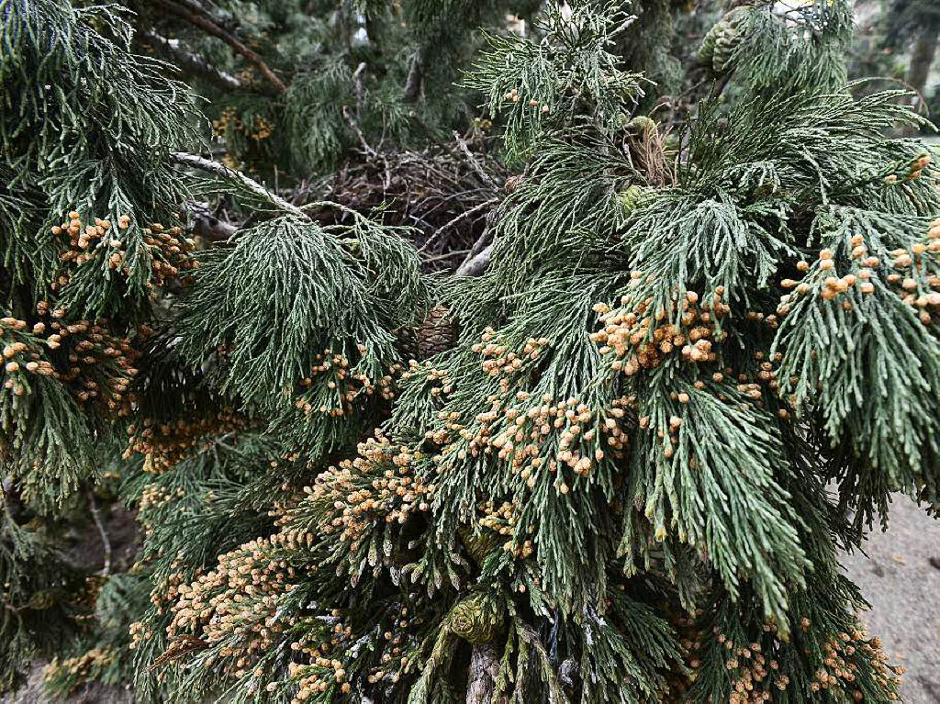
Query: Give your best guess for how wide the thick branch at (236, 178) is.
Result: 0.3 inches
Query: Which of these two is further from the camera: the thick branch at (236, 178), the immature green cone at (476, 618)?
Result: the thick branch
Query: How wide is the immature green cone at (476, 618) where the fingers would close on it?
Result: 1.5 inches
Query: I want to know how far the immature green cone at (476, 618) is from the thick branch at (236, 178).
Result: 15.3 inches
